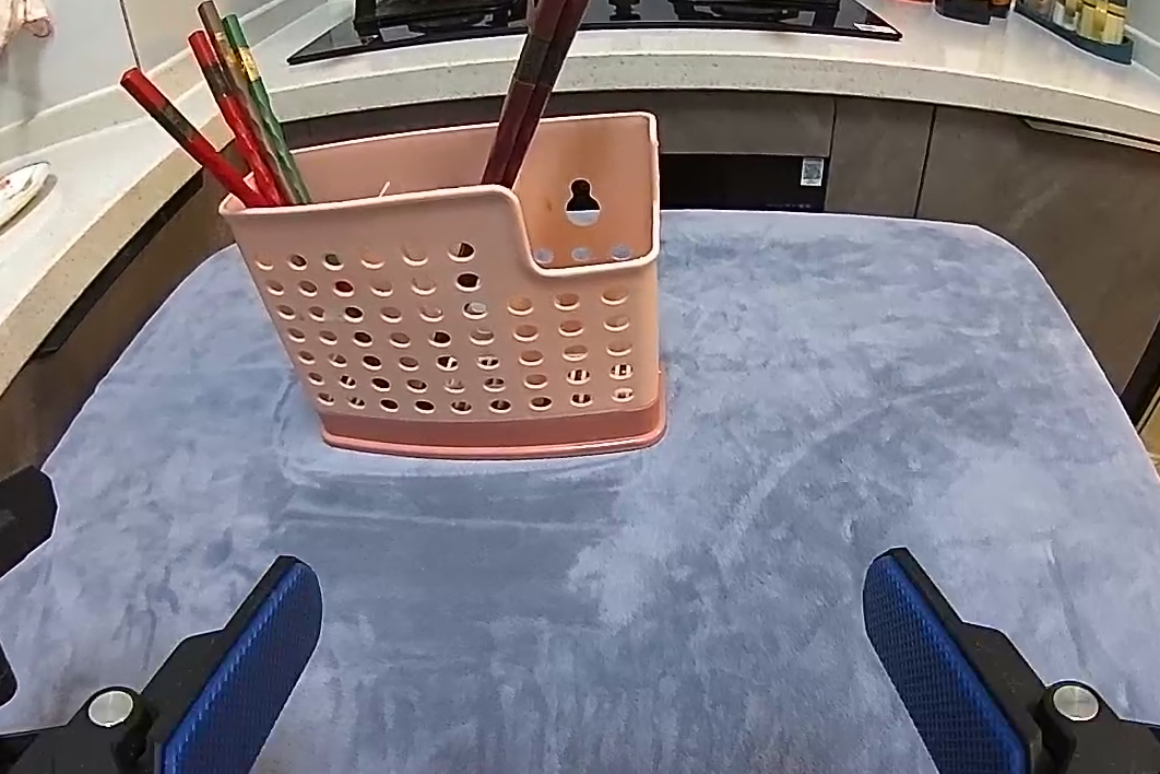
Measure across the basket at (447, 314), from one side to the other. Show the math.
Physical size ≈ 15.8 cm
Edges: (435, 130), (458, 457)
Size in pixels = √((458 - 435)² + (457 - 130)²) = 328 px
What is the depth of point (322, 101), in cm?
66.3
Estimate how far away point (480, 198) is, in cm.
23.5
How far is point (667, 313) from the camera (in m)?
0.401
